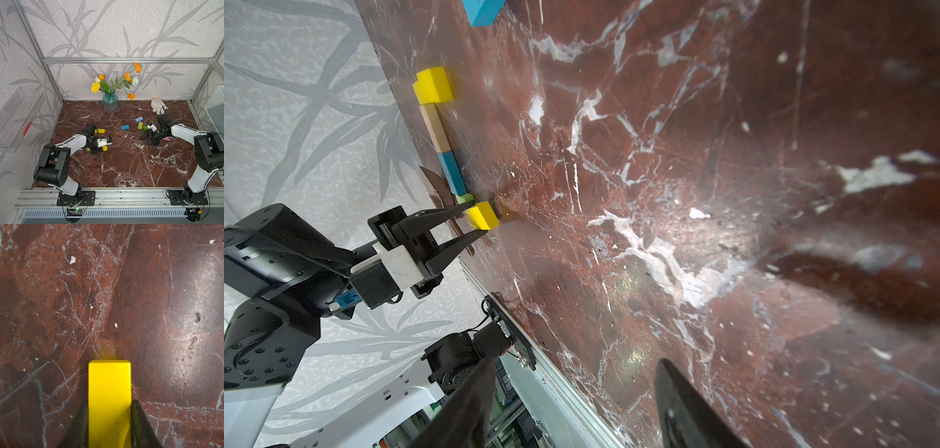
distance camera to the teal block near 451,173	37 cm
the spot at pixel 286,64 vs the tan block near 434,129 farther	the spot at pixel 286,64
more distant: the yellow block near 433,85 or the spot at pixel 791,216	the yellow block near 433,85
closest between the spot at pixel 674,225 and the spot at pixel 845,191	the spot at pixel 845,191
